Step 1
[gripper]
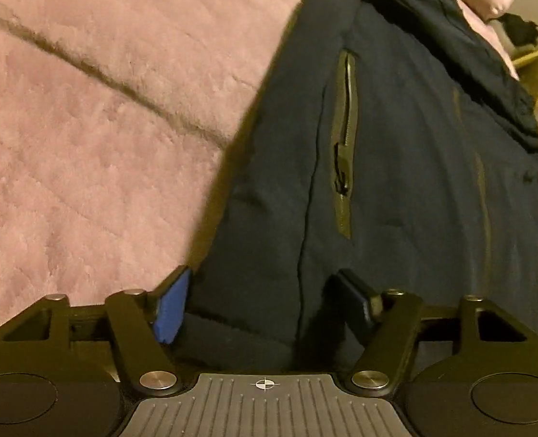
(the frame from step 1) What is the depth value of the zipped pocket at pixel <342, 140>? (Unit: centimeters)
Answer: 21.6 cm
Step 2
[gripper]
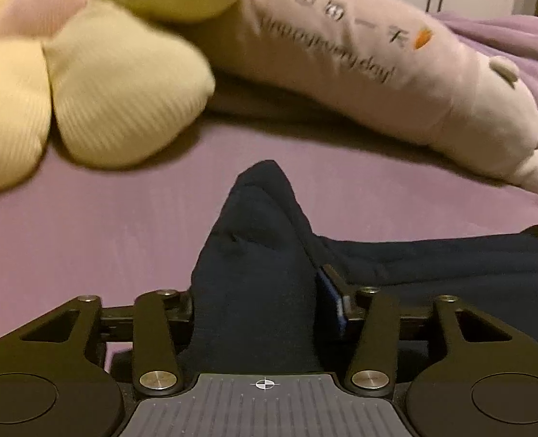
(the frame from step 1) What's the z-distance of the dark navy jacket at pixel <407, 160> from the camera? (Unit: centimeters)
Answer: 25.3 cm
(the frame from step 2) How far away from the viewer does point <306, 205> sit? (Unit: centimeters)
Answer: 27.5 cm
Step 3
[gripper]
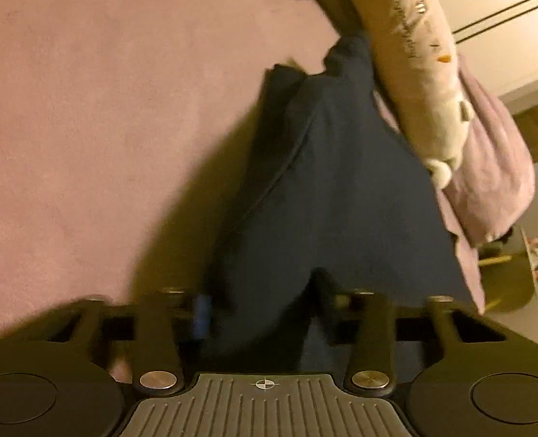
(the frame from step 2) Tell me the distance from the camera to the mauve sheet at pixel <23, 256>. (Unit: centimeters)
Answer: 18.9 cm
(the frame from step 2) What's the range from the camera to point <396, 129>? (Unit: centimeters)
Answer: 36.4 cm
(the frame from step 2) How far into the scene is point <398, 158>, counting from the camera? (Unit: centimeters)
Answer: 36.0 cm
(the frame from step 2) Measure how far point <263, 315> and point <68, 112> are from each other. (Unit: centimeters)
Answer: 26.4 cm
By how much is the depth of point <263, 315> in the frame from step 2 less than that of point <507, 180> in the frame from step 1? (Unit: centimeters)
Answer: 23.6 cm
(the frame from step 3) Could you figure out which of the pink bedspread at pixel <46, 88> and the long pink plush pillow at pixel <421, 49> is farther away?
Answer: the long pink plush pillow
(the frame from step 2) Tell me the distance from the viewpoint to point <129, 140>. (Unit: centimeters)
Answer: 27.7 cm
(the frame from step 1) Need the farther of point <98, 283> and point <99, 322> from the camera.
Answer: point <98, 283>
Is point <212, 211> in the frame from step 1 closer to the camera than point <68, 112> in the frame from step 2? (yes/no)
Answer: yes
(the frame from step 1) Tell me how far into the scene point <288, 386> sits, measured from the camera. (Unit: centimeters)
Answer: 6.3 cm
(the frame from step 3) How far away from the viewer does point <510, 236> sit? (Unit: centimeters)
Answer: 220.3 cm
